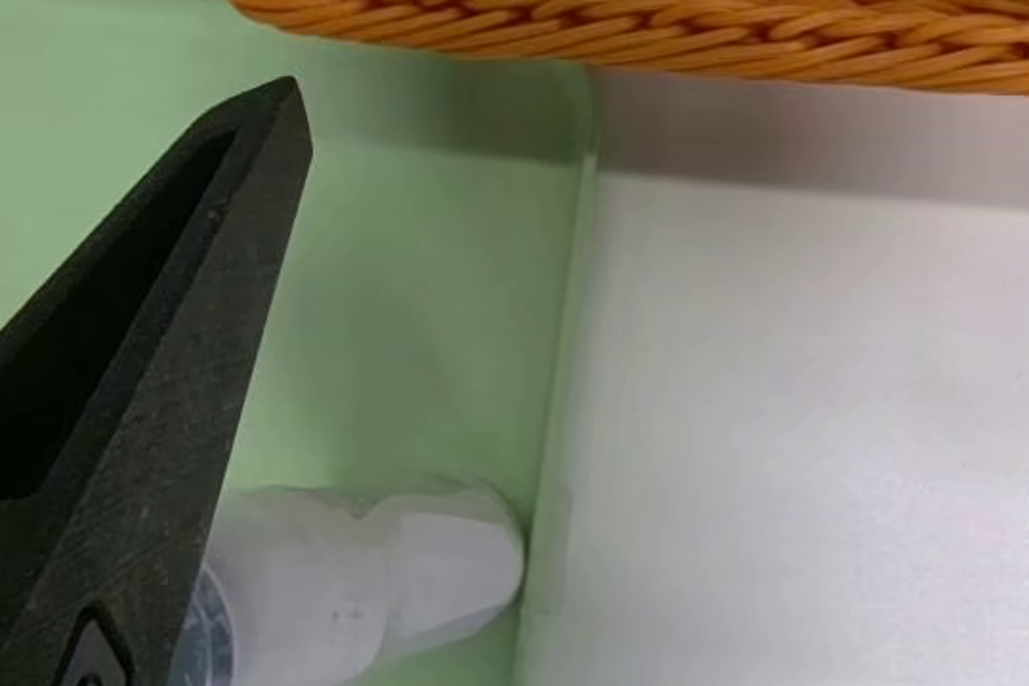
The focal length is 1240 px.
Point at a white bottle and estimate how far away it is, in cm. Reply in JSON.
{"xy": [346, 585], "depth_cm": 20.6}
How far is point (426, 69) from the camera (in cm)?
34.6
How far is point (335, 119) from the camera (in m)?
0.346
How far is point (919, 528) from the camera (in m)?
0.307
